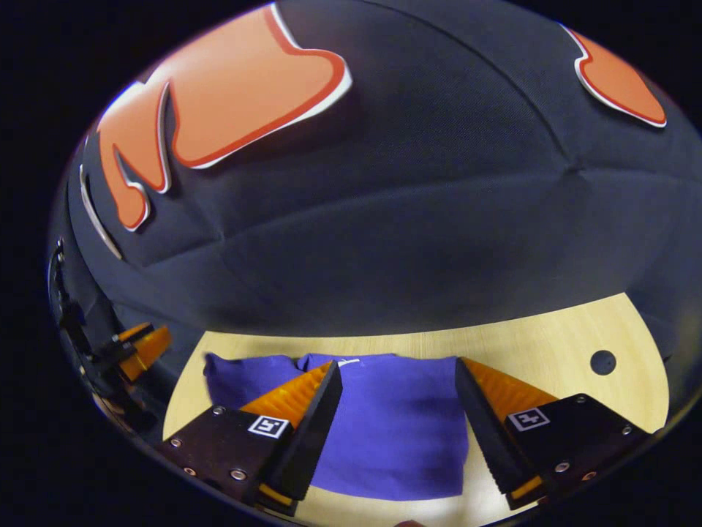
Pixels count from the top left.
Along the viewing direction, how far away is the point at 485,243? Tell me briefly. About 18.2 cm from the camera.
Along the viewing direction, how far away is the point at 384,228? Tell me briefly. About 18.6 cm from the camera.
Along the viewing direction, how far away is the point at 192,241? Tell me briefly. About 22.8 cm from the camera.
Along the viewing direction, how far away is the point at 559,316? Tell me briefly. About 27.9 cm from the camera.
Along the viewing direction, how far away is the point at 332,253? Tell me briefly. About 22.0 cm from the camera.
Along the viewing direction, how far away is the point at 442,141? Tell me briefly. About 11.8 cm from the camera.
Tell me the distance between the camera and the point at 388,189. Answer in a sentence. That's 15.4 cm.
